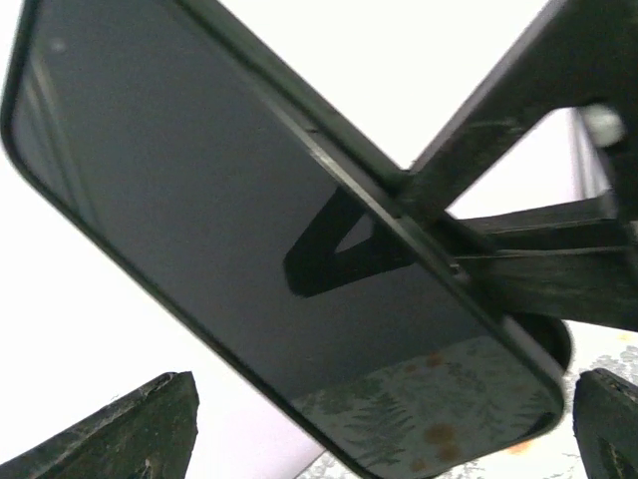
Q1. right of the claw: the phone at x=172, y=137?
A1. No.

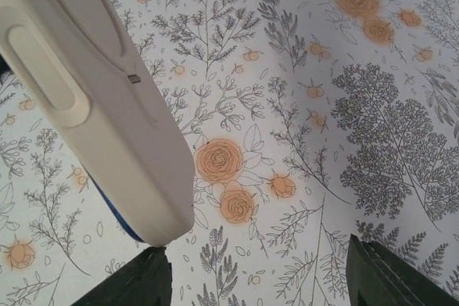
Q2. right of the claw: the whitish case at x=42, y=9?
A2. No.

